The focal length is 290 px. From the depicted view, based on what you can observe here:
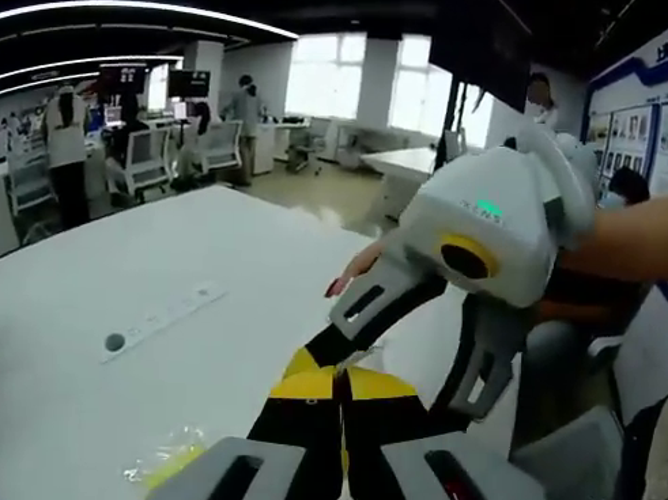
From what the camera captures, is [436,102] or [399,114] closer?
[436,102]

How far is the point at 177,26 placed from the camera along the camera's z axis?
363.2 centimetres

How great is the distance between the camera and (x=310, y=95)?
498.5 centimetres

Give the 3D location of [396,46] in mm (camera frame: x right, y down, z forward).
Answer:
(1058, -3459, 3950)

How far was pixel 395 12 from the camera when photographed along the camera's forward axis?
3001 millimetres

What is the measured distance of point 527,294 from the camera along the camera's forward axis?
9.8 cm

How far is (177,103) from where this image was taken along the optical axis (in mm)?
2866

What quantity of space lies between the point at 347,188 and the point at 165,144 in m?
2.531

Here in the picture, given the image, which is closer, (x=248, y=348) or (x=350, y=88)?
(x=248, y=348)

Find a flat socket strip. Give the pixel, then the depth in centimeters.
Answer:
(159, 314), 45.7 centimeters

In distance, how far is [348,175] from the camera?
4.720m

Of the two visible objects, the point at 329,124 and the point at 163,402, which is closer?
the point at 163,402

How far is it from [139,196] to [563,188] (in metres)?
2.873

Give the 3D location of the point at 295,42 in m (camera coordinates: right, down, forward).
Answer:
(-0.803, -4.156, 4.682)

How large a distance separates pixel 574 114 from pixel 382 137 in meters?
3.260

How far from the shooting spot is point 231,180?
3.527 m

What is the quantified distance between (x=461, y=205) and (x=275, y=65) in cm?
638.7

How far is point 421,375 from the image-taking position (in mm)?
420
